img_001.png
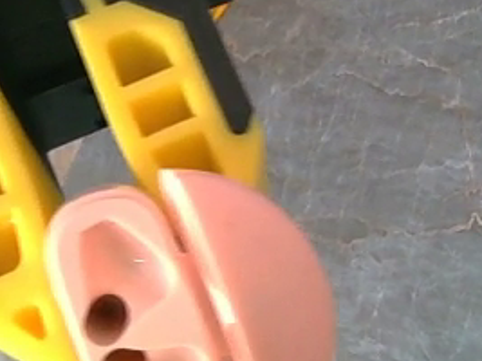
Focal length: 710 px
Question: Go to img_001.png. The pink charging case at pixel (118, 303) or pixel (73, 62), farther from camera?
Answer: pixel (73, 62)

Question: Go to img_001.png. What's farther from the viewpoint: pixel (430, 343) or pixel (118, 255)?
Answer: pixel (430, 343)

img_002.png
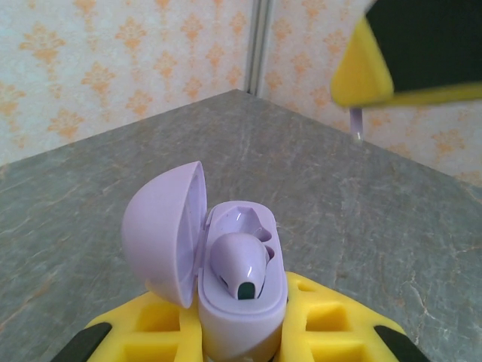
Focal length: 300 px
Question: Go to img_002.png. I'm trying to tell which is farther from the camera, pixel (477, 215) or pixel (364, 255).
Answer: pixel (477, 215)

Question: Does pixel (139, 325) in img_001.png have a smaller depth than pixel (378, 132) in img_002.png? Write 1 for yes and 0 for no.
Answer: 1

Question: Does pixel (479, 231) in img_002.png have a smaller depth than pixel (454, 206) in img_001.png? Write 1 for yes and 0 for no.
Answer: 0

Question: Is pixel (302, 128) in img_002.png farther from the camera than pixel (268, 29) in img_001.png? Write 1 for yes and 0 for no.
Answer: 1

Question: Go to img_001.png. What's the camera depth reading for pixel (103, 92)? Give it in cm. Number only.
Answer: 13.1

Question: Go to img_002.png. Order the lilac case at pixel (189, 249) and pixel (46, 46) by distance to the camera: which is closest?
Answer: lilac case at pixel (189, 249)

